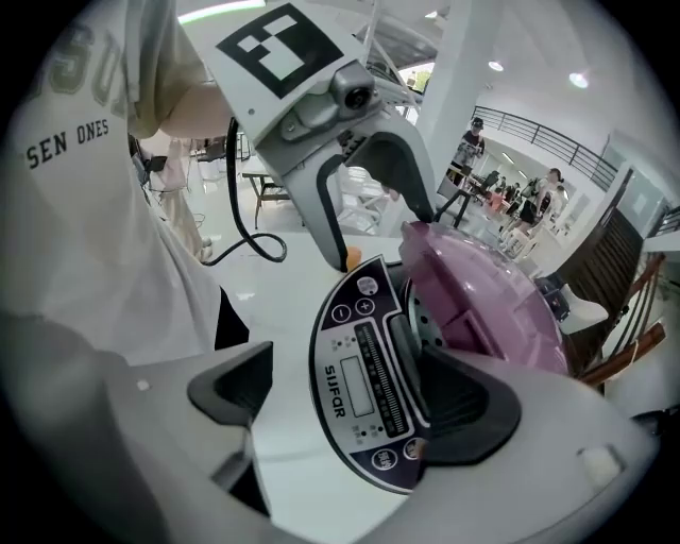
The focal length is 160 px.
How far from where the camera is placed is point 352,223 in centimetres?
128.8

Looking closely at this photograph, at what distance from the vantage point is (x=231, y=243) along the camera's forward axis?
1381 millimetres

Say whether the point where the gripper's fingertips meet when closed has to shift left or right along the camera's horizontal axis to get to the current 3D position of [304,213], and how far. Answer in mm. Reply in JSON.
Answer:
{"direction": "left", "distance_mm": 26}

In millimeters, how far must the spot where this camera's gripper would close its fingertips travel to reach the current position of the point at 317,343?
17

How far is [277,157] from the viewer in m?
0.105

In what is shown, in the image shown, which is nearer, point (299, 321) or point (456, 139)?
point (299, 321)

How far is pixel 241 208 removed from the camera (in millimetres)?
1760

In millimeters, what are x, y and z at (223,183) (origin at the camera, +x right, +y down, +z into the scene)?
(-2113, -1470, 2166)

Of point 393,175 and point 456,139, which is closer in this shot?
point 393,175

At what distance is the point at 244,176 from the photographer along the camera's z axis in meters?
1.117

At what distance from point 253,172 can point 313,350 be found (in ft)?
5.021

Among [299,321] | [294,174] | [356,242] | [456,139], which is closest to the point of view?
[294,174]

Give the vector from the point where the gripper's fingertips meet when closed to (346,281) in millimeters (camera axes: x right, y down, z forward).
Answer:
(8, -41, 43)

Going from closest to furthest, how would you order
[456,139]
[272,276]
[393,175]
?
[393,175] < [272,276] < [456,139]

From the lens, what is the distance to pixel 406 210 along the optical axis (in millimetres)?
1117

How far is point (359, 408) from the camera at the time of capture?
8.2cm

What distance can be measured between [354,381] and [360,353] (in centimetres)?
2.0

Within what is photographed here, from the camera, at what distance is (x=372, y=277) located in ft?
0.488

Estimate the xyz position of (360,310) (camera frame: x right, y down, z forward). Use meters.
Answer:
(0.012, 0.035, 0.125)

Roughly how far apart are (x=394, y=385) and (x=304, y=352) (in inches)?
9.48

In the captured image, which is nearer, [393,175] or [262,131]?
[262,131]

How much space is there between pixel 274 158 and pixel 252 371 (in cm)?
13.8

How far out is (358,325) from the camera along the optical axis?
117 mm

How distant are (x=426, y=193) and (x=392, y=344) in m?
0.135

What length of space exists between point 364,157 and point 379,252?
388 mm

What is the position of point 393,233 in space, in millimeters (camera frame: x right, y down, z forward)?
(402, -292, 1287)

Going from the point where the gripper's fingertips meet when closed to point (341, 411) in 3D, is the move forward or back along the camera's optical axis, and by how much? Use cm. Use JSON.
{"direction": "back", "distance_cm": 2.4}
